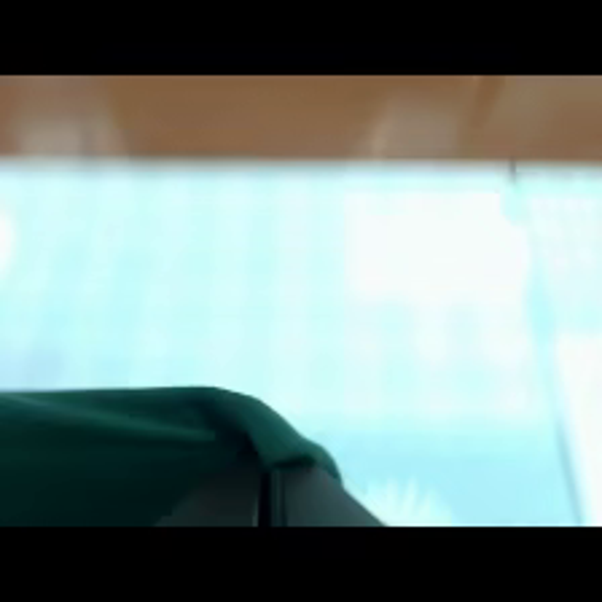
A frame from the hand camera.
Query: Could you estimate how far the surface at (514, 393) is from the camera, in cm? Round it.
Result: 67
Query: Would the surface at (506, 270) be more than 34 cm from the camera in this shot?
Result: yep
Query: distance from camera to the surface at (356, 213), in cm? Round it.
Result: 81
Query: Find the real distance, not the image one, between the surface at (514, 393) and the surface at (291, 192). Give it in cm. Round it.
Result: 38
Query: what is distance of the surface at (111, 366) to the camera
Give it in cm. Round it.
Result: 71
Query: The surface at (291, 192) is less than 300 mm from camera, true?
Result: nope
